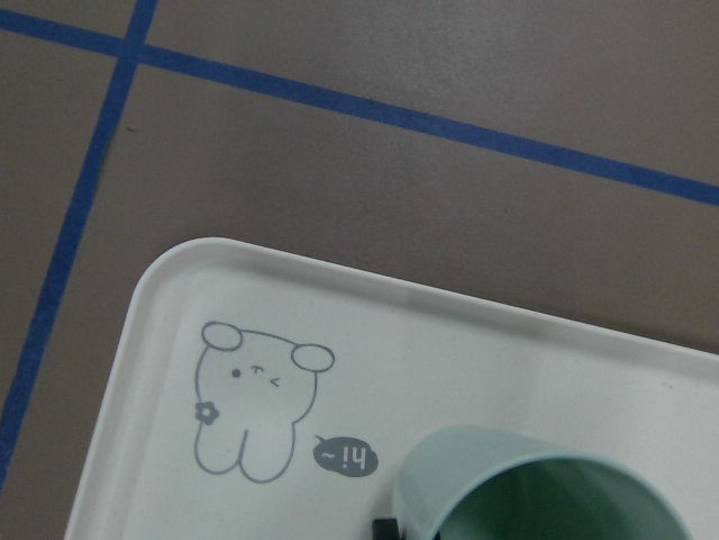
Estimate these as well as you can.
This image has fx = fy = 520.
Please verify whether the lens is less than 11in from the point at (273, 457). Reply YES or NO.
YES

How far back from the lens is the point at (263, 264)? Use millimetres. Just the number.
233

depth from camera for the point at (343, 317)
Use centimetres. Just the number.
23.3

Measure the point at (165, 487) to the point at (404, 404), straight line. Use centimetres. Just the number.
10.8

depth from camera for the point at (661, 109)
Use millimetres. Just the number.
258

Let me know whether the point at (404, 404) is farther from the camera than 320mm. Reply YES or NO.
NO

